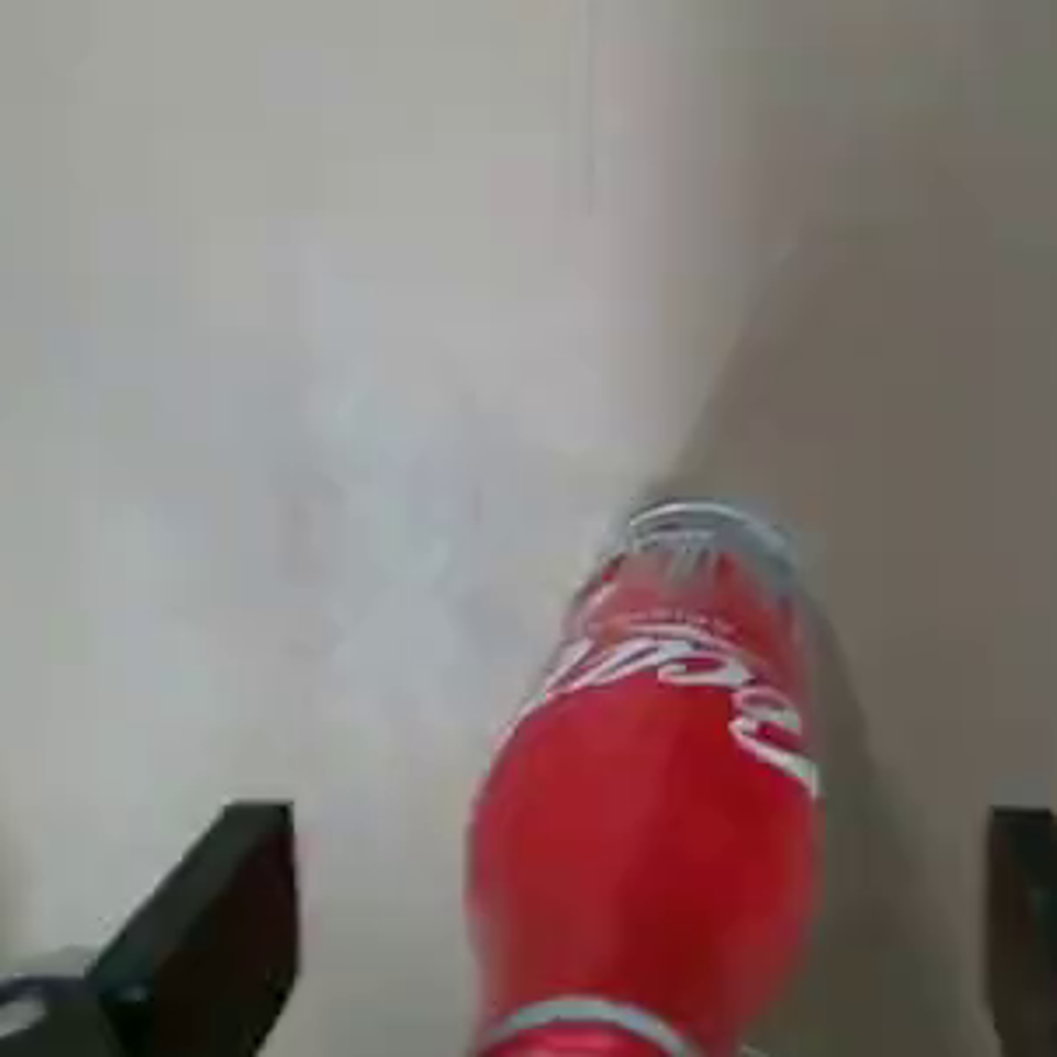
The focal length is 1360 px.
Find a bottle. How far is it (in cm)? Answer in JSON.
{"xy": [638, 855], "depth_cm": 16.1}
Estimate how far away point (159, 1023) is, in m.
0.111
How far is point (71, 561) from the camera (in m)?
0.311
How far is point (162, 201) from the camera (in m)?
0.296
